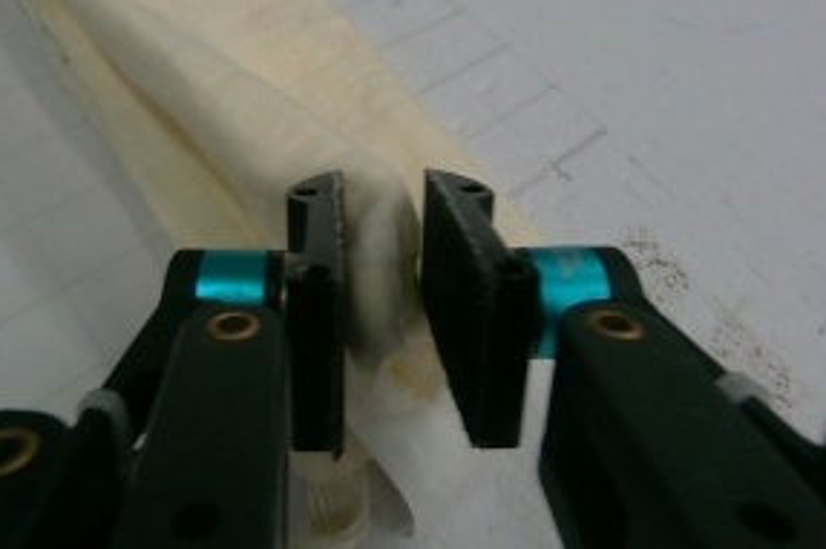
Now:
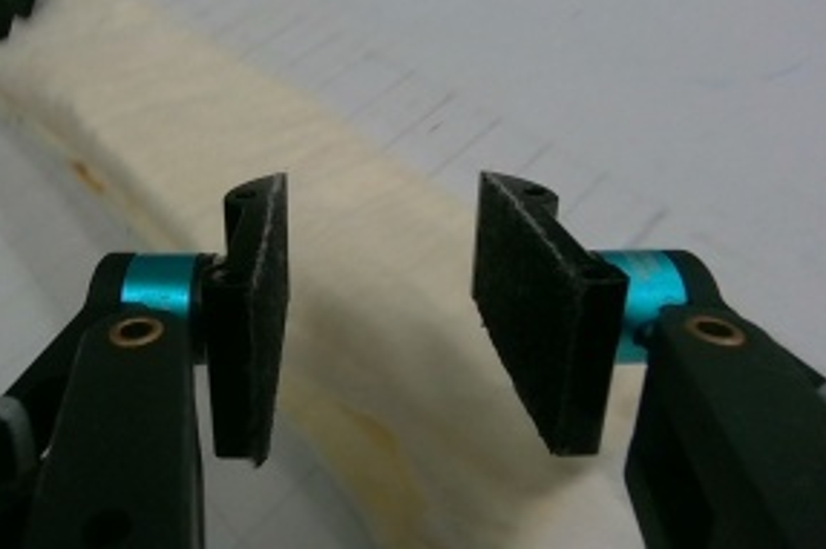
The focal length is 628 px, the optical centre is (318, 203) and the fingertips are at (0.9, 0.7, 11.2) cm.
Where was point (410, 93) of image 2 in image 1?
out of view
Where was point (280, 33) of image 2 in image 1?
out of view
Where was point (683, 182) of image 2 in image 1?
[630, 107]
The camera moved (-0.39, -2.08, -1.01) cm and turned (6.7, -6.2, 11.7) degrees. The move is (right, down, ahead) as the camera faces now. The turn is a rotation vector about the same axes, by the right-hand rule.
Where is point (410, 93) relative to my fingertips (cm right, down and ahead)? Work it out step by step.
Match in image 1: out of view, so can't triangulate
Estimated depth ≈ 22.5 cm
Right of the camera = (x - centre x) × depth / focal length = (410 - 318) × 22.5 / 628 = 3.3 cm
Down from the camera = (y - centre y) × depth / focal length = (93 - 203) × 22.5 / 628 = -3.9 cm
From the fingertips = (right, down, depth) - fingertips = (3.3, -3.9, 22.5) - (0.9, 0.7, 11.2) = (2.4, -4.6, 11.3) cm
Between the fingers? no
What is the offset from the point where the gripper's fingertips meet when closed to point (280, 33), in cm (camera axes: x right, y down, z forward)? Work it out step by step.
Match in image 1: out of view, so can't triangulate
Estimated depth ≈ 25.8 cm
Right of the camera = (x - centre x) × depth / focal length = (280 - 318) × 25.8 / 628 = -1.6 cm
Down from the camera = (y - centre y) × depth / focal length = (33 - 203) × 25.8 / 628 = -7.0 cm
From the fingertips = (right, down, depth) - fingertips = (-1.6, -7.0, 25.8) - (0.9, 0.7, 11.2) = (-2.5, -7.7, 14.6) cm
Between the fingers? no
